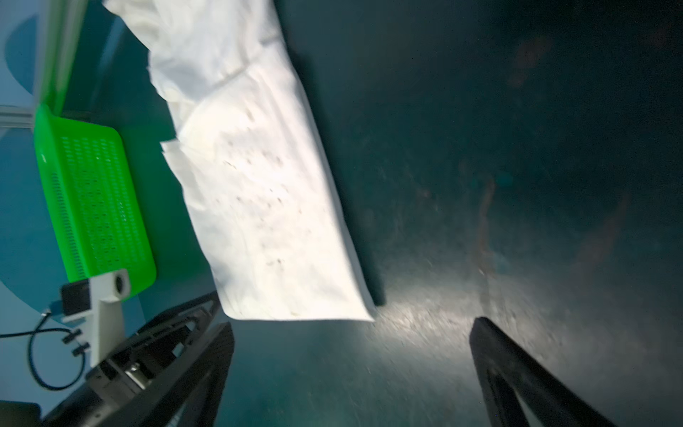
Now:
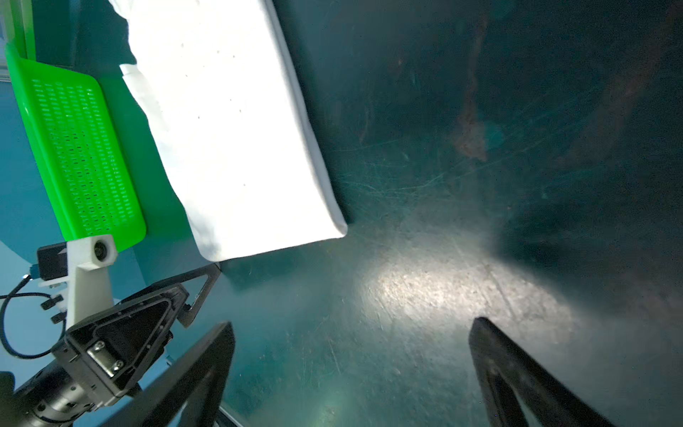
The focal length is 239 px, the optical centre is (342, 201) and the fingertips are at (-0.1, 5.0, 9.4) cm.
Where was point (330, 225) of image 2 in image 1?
[360, 307]
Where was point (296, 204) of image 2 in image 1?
[329, 285]
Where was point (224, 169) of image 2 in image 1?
[256, 241]
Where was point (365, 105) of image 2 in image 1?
[395, 217]
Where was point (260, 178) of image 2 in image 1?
[294, 257]
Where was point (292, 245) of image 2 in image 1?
[321, 318]
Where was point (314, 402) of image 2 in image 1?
out of view
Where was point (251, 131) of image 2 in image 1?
[289, 218]
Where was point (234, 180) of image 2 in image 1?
[266, 253]
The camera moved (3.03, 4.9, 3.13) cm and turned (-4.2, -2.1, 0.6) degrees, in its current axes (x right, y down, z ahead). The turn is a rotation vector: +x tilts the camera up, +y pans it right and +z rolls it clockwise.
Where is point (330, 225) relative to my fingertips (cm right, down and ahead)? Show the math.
Match in image 1: (360, 307)
Lens distortion: small, but non-square pixels can throw off triangulation
Estimated depth ≈ 15.8 cm
Right of the camera = (x - centre x) * depth / focal length = (330 - 342) * 15.8 / 239 = -0.8 cm
Down from the camera = (y - centre y) * depth / focal length = (225 - 201) * 15.8 / 239 = 1.6 cm
From the fingertips = (right, down, depth) - fingertips = (-0.8, 1.6, 15.8) - (-0.1, 5.0, 9.4) = (-0.7, -3.4, 6.4) cm
Is that point where the fingertips would close? no
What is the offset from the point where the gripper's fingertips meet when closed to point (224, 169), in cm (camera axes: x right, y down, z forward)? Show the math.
Match in image 1: (256, 241)
Lens distortion: small, but non-square pixels can throw off triangulation
Estimated depth ≈ 21.3 cm
Right of the camera ≈ -10.5 cm
Down from the camera ≈ -2.6 cm
From the fingertips = (right, down, depth) - fingertips = (-10.5, -2.6, 21.3) - (-0.1, 5.0, 9.4) = (-10.4, -7.6, 11.9) cm
Is that point where the fingertips would close? no
